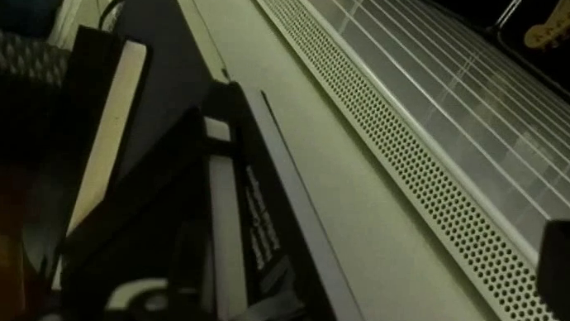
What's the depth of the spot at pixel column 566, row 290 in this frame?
Relative to the camera, the spot at pixel column 566, row 290 sits at a depth of 5.8 inches.
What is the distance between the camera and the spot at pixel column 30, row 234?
The spot at pixel column 30, row 234 has a depth from the camera of 14.7 inches.
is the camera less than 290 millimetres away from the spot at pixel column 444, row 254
nope
